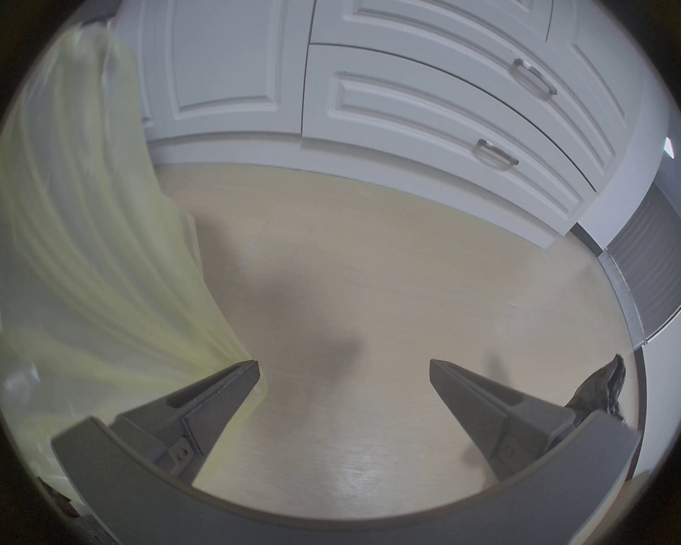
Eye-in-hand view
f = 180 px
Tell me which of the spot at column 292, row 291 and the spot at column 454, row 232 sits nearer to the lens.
Should be the spot at column 292, row 291.
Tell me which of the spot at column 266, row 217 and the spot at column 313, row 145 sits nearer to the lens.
Should be the spot at column 266, row 217.
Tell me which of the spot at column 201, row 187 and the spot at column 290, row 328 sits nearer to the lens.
Should be the spot at column 290, row 328.
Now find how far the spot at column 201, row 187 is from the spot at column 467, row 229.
roughly 59.8 centimeters
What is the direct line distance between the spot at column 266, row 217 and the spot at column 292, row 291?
It's about 14.8 centimeters.
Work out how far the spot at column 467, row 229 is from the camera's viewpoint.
Approximately 35.9 centimeters.
